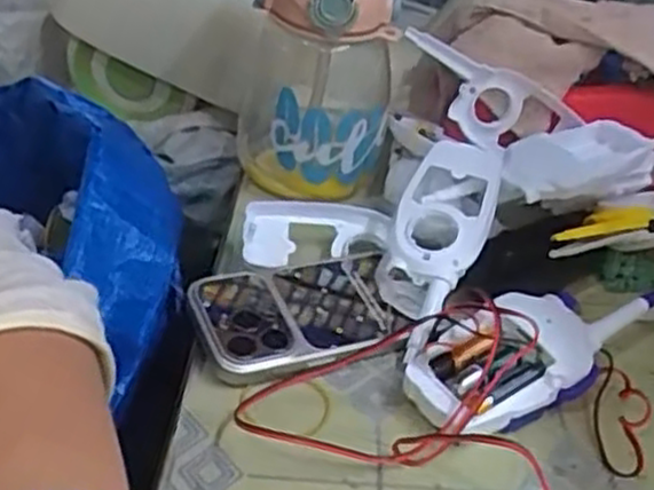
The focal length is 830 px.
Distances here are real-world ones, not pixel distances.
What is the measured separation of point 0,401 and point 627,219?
0.413m

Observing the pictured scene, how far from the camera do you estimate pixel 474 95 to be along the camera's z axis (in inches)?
23.56

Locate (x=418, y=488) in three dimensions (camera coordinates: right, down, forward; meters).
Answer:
(0.043, 0.115, 0.393)

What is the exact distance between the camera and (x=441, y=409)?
412 millimetres

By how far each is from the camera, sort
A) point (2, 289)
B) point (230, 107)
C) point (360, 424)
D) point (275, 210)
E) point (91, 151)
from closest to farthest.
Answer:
point (2, 289), point (360, 424), point (91, 151), point (275, 210), point (230, 107)

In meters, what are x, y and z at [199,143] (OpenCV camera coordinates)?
(-0.117, -0.094, 0.772)

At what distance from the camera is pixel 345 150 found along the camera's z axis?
591mm

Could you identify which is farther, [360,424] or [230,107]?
[230,107]

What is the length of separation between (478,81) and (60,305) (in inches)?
15.26

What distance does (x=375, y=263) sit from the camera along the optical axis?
52.9 centimetres

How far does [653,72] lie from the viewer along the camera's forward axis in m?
0.582

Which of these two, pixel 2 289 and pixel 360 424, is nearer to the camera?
pixel 2 289

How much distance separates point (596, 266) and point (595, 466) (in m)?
0.172

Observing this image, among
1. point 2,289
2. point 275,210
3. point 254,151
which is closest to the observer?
point 2,289

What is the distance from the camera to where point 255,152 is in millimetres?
635

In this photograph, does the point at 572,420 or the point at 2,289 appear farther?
the point at 572,420

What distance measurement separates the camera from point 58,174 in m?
0.614

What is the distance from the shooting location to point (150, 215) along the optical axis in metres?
0.514

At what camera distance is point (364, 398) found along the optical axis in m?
0.445

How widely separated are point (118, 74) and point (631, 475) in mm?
600

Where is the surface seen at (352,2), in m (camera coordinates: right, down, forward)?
(0.016, -0.156, 0.536)

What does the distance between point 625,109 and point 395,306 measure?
0.234m

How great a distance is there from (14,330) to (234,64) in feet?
1.705
